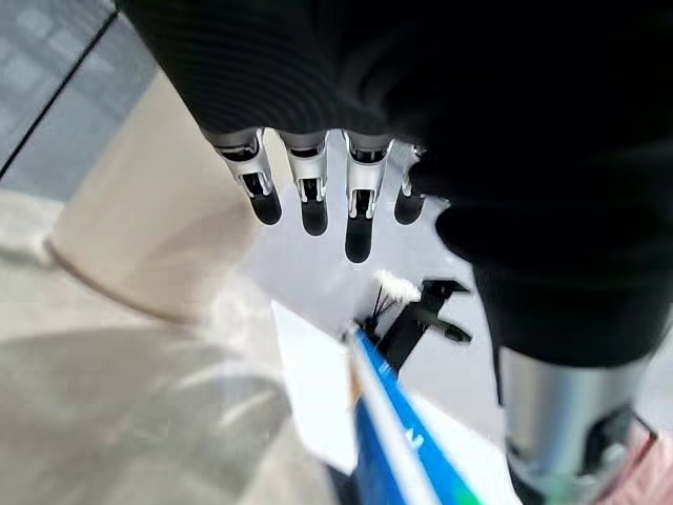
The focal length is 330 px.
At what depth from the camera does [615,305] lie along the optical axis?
5.4 cm

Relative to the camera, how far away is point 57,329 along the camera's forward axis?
0.114 meters

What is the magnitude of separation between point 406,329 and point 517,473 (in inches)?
17.10

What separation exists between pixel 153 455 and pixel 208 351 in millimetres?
62

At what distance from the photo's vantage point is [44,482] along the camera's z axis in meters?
0.077

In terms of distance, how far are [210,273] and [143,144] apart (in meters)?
0.067

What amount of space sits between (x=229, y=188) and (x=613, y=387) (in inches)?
6.35

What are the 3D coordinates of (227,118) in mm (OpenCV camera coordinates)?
(-28, -38, 79)

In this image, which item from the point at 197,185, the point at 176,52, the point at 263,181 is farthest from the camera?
the point at 197,185

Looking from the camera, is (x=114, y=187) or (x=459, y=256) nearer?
(x=459, y=256)

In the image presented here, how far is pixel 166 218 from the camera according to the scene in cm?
15.6

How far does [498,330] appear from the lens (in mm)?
71

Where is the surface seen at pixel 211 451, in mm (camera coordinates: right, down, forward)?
(-43, 58, 108)

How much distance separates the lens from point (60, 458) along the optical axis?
3.27 inches

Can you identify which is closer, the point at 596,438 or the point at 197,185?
the point at 596,438

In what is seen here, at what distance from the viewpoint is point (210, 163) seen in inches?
6.26

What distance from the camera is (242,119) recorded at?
0.257 feet

